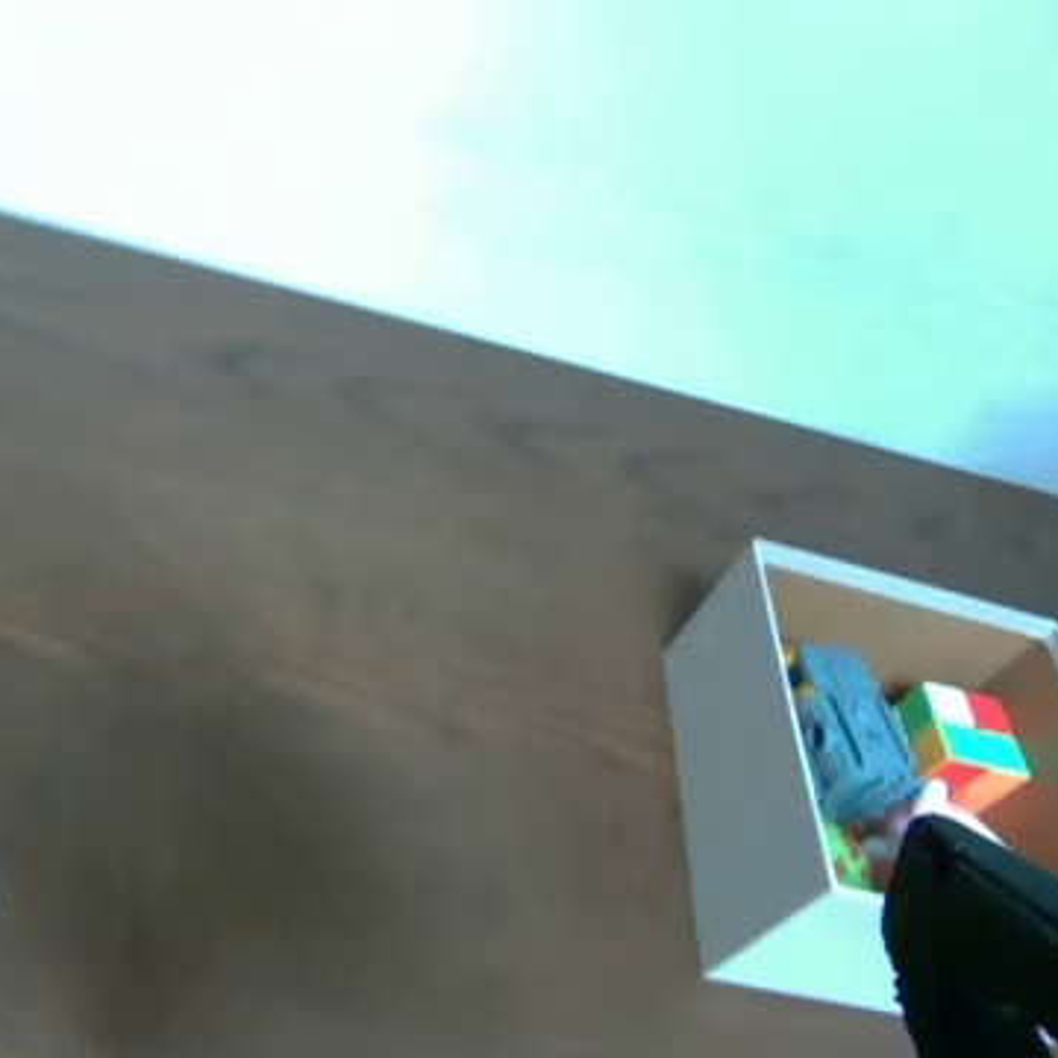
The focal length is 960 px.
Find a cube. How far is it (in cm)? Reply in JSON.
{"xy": [965, 750], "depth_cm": 49.0}
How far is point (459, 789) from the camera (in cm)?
45.6
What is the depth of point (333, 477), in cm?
57.1
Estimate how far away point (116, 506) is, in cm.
51.3
